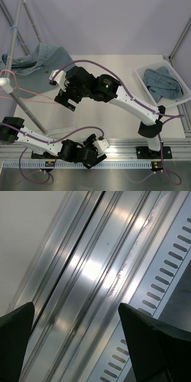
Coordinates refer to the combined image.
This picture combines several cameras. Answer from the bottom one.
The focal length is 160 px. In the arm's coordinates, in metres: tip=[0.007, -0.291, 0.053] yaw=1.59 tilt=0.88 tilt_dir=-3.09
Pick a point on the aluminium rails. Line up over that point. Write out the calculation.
Aluminium rails: pixel (87, 270)
Going straight down, the gripper lands at: (79, 304)
Offset right in the picture ≈ 0.009 m
Offset up in the picture ≈ 0.041 m
Picture right, in the arm's axes = (cos(yaw), sin(yaw)) = (cos(1.59), sin(1.59)) = (-0.019, 1.000)
Picture up, in the arm's axes = (-sin(yaw), cos(yaw)) = (-1.000, -0.019)
Move = offset right × picture right + offset up × picture up = 0.009 × (-0.019, 1.000) + 0.041 × (-1.000, -0.019) = (-0.041, 0.008) m
Goal = tip + move = (0.007, -0.291) + (-0.041, 0.008) = (-0.034, -0.283) m
Length of the move = √((-0.041)² + 0.008²) = 0.042 m
Lined up already (within 0.02 m)? 0.042 ≥ 0.02, so no
